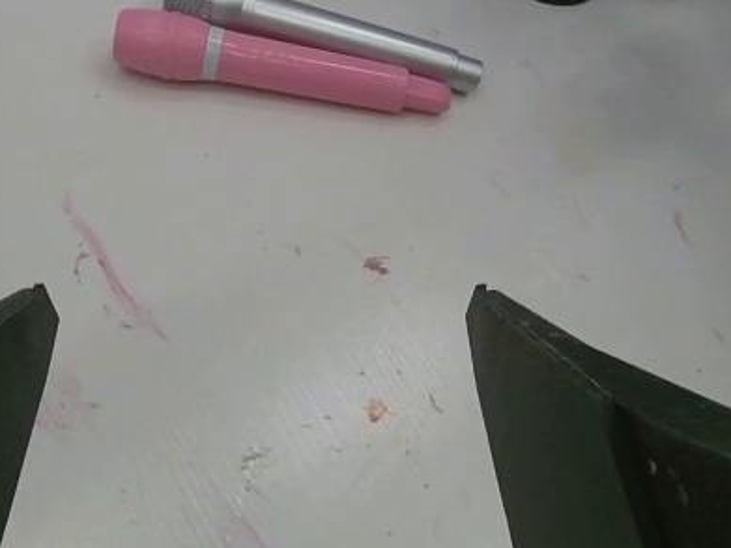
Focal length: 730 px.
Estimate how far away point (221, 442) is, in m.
0.382
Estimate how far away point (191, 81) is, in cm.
49.7
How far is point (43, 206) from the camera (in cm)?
44.0
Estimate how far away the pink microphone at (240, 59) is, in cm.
49.7
